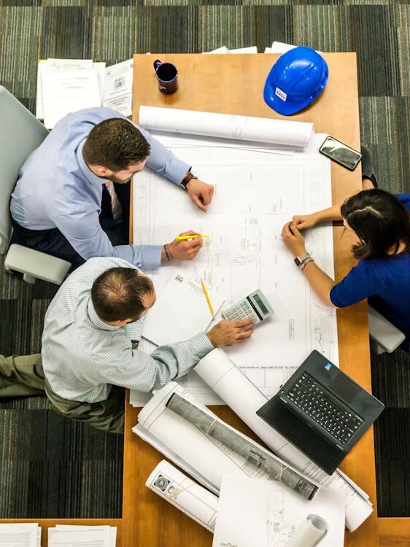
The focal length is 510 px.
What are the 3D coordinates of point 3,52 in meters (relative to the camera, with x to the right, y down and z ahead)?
(-0.96, -1.05, 2.42)

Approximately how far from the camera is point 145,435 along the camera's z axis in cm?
127

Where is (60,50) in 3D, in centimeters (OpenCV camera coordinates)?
(-68, -105, 242)

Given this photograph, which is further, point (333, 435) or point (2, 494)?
point (2, 494)

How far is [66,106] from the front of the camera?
2.08 metres

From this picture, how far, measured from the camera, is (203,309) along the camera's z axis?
55.1 inches

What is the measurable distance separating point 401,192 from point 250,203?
3.67 ft

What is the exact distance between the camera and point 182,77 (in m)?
1.57

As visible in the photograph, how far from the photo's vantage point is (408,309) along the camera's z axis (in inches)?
56.7

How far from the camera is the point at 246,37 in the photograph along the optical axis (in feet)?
7.96

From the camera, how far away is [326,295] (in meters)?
1.37

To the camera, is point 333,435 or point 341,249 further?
point 341,249

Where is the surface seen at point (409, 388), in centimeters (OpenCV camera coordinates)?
(82, 46, 206)

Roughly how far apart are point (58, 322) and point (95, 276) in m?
0.15

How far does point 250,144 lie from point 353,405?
31.1 inches

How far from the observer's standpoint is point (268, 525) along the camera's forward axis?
118 centimetres

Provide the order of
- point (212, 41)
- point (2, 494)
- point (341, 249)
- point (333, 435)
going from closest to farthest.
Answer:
point (333, 435) < point (341, 249) < point (2, 494) < point (212, 41)

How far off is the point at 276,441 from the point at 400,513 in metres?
1.04

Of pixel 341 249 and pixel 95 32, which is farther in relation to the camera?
pixel 95 32

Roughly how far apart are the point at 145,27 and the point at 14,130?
1.25 meters

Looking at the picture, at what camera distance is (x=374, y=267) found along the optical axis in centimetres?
132

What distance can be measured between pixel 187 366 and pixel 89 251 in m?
0.47

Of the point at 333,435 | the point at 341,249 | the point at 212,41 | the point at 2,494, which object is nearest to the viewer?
the point at 333,435
